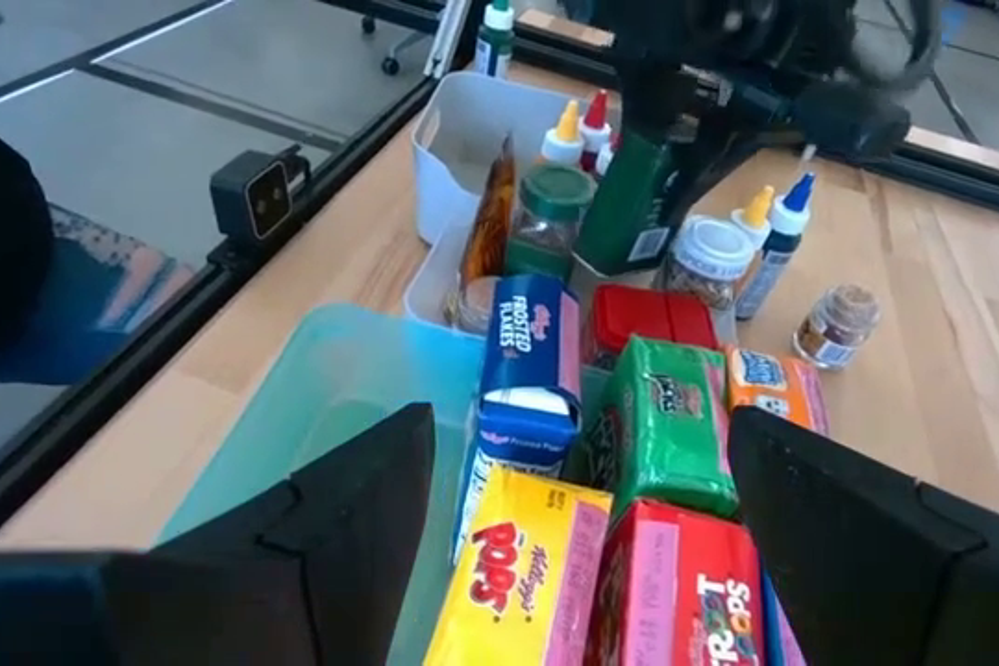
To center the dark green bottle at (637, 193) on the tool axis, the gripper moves 4.3 centimeters to the right and 1.2 centimeters up.
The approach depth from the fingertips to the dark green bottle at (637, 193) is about 22.1 centimeters.
